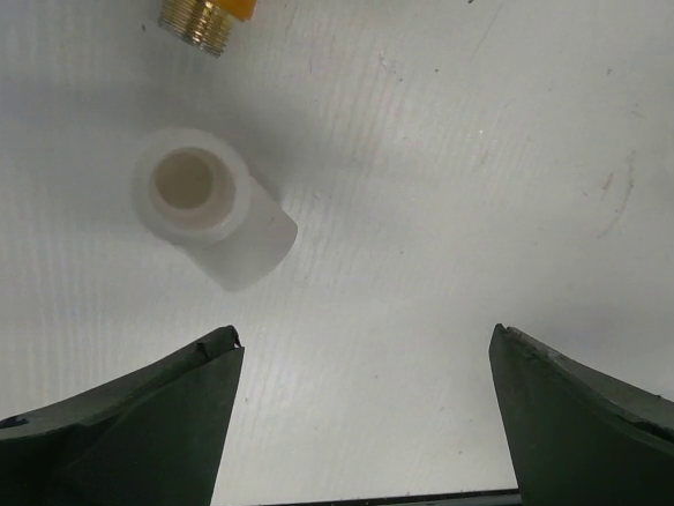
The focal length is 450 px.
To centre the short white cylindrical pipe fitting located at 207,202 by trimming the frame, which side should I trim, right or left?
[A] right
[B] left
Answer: A
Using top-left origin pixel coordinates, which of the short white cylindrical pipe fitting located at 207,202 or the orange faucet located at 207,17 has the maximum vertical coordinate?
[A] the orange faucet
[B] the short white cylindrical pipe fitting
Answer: B
